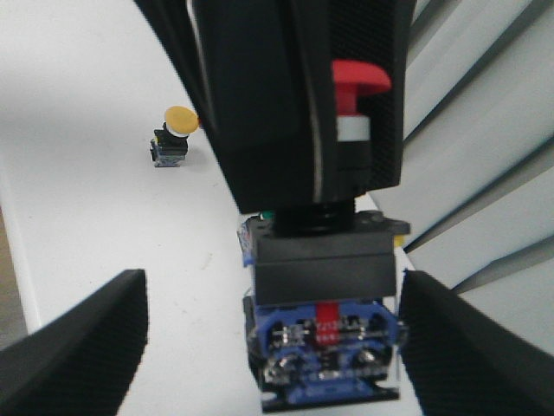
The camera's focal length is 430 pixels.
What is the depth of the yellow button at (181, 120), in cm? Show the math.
True size ≈ 3.6 cm
Endpoints: (165, 112), (196, 127)
Size in pixels = √((196 - 165)² + (127 - 112)²) = 34 px
Distance = focal length × true size / size in pixels = 430 × 3.6 / 34 = 45.5 cm
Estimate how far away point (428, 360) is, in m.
0.097
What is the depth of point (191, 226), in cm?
49.3
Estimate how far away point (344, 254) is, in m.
0.111
